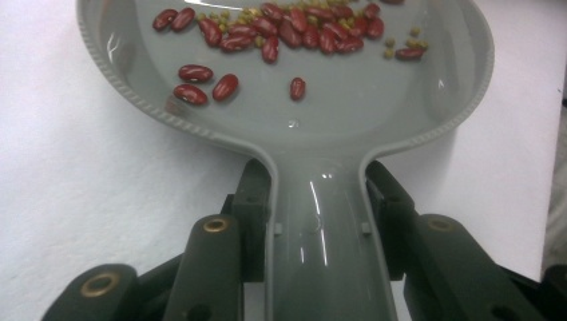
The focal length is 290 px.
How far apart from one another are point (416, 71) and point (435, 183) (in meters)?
0.068

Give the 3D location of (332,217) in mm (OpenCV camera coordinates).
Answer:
(13, 15, 78)

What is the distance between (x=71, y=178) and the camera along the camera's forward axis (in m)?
0.115

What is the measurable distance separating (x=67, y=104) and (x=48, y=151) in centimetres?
2.4

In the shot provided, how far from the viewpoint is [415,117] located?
13.6 cm

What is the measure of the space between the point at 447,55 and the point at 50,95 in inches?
7.90

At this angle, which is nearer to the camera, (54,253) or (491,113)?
(54,253)

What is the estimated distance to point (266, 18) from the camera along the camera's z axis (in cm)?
16.4

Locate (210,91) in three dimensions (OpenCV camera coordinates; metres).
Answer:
(-0.032, -0.031, 0.131)

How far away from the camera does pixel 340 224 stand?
0.252 feet

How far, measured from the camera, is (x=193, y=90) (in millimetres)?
123

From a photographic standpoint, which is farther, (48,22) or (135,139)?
(48,22)

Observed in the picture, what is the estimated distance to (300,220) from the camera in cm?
7.9

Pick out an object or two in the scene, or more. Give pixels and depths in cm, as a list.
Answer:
- beans (268,34): 16.0 cm

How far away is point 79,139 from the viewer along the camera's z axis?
12.3cm

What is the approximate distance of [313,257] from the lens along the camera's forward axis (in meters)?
0.073

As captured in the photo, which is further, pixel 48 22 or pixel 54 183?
pixel 48 22
